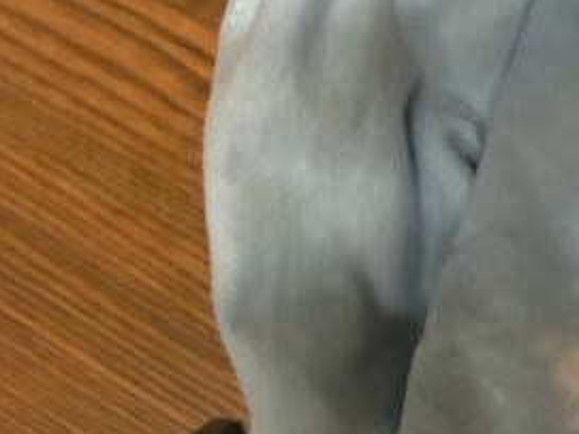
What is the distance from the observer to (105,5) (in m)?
0.194

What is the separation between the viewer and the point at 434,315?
0.492ft

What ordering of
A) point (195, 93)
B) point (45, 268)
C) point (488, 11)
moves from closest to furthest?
point (488, 11) < point (195, 93) < point (45, 268)

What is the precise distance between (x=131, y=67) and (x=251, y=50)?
0.190ft

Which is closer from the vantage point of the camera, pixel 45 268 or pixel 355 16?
pixel 355 16

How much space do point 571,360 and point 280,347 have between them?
0.208 ft

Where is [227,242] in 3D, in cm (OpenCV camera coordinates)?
(-1.2, 0.5, 15.5)

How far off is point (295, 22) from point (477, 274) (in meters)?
0.065

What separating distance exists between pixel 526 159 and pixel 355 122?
3.7cm

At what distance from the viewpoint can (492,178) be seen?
144 millimetres

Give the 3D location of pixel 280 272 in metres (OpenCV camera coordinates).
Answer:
(-0.001, 0.012, 0.154)

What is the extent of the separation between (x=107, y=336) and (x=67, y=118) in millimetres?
60

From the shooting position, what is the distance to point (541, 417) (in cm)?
14.2

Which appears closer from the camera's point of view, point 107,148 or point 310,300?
point 310,300

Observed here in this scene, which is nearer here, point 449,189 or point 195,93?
point 449,189

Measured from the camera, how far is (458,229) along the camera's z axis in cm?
14.8

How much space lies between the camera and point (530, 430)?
14.2 centimetres

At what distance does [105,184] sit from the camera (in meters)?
0.201

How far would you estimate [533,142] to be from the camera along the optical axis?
5.49 inches

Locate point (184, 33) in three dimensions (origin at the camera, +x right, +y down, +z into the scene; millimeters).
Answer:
(-25, -47, 186)

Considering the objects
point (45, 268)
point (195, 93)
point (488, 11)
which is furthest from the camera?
point (45, 268)

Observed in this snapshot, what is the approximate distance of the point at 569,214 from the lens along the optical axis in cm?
13.7
